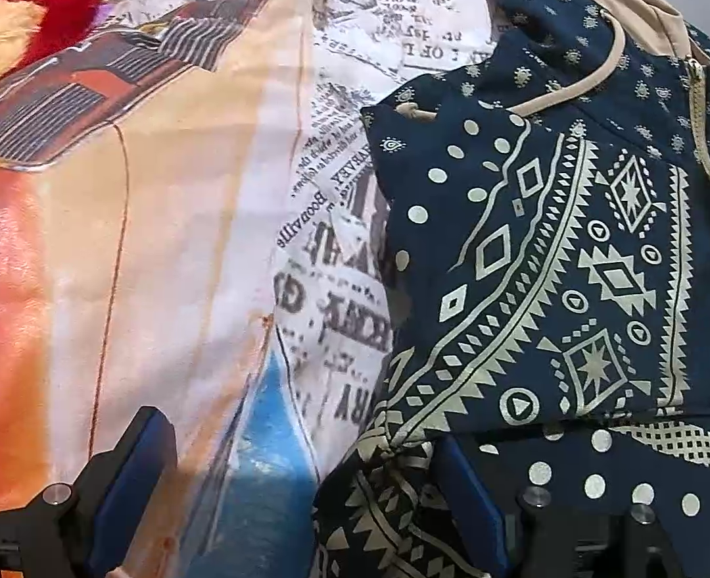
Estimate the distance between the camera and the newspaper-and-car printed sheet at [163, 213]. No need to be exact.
13cm
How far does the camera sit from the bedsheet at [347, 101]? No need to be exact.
21cm
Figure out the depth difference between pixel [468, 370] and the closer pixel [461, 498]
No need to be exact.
4cm
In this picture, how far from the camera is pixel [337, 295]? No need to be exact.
16cm
